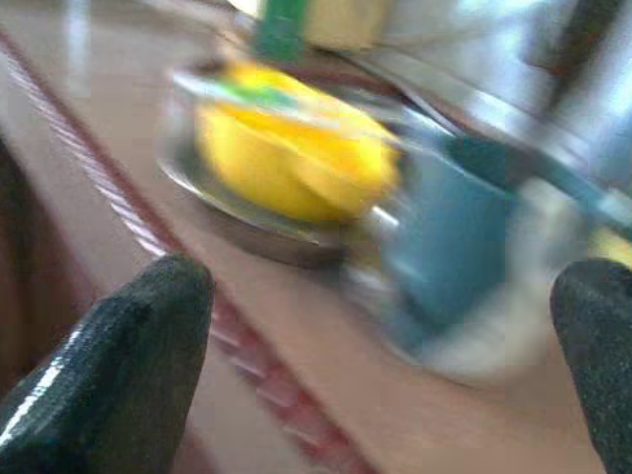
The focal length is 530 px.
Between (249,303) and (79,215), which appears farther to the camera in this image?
(79,215)

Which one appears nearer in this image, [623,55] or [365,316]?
[365,316]

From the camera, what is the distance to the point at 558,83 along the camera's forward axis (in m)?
0.67

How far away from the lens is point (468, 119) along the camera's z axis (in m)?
0.73

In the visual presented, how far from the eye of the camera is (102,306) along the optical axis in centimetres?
7.3

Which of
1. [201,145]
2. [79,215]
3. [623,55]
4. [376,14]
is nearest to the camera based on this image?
[201,145]

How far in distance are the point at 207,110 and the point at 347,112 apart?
92 millimetres

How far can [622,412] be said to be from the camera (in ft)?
0.24

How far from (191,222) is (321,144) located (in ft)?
0.29

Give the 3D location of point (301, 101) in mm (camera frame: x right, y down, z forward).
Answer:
(-8, -79, 309)

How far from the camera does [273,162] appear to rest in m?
0.27

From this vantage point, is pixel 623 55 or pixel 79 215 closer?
pixel 79 215

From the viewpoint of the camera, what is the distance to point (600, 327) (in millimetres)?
81

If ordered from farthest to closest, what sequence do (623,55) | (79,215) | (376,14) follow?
(376,14), (623,55), (79,215)

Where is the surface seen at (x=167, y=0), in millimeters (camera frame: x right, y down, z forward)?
(-237, -379, 863)

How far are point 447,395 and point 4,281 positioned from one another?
843 mm

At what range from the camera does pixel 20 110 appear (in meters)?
0.45

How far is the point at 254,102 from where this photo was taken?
0.28 m

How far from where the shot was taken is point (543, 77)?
678 mm

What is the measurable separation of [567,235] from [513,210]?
0.02 meters

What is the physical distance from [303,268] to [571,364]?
205 mm

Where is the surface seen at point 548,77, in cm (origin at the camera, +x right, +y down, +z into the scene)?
(30.3, -20.8, 67.2)

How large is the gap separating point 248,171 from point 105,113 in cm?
18.3
